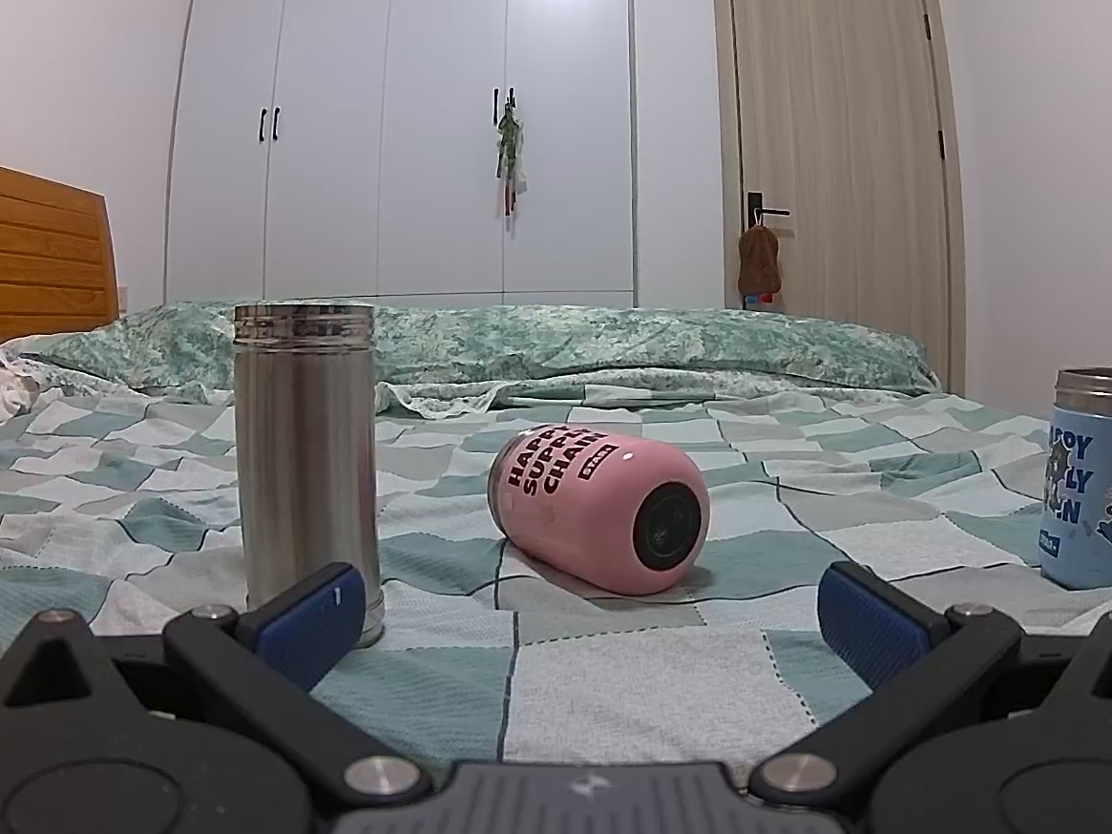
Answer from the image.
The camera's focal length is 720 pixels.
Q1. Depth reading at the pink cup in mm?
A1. approx. 328 mm

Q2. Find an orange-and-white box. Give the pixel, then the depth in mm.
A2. I'd need a view that shows the orange-and-white box, and this one doesn't.

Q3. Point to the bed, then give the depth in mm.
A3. (787, 671), 240 mm

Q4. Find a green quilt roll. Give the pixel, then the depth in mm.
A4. (644, 338), 1149 mm

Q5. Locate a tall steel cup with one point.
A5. (306, 468)

